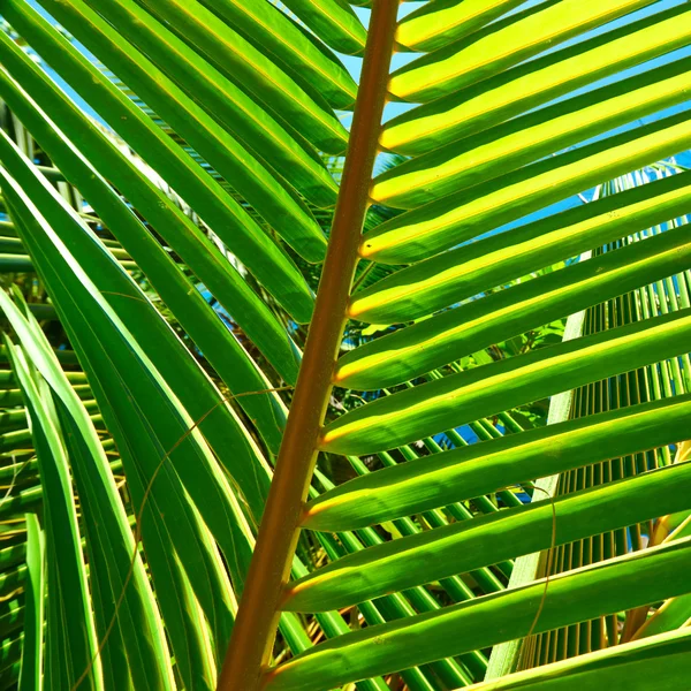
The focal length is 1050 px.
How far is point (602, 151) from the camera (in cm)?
84.4
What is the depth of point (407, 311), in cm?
88.0
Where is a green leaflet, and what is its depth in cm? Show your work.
Position in the image: (65, 544)
Endpoints: (9, 343), (85, 685)
Size in the image = √((85 - 9)² + (685 - 343)²) = 350 px
Real size ≈ 32.0 cm
Depth = focal length × real size / size in the image = 1050 × 32.0 / 350 = 96.0 cm
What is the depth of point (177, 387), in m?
0.873
